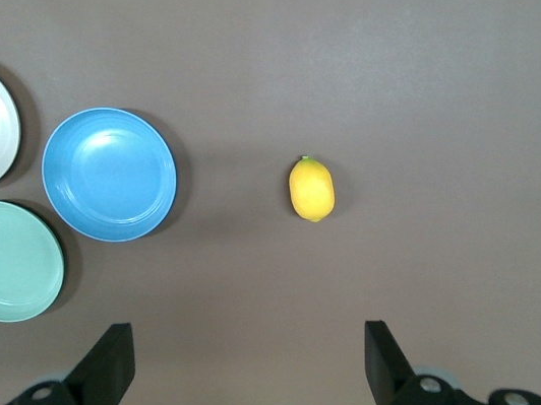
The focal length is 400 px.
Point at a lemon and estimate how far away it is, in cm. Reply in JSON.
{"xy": [311, 190], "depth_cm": 52.7}
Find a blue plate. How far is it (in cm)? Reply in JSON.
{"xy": [109, 173], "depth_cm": 58.8}
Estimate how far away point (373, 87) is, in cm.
55.5
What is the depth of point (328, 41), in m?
0.546
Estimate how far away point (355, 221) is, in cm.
59.4
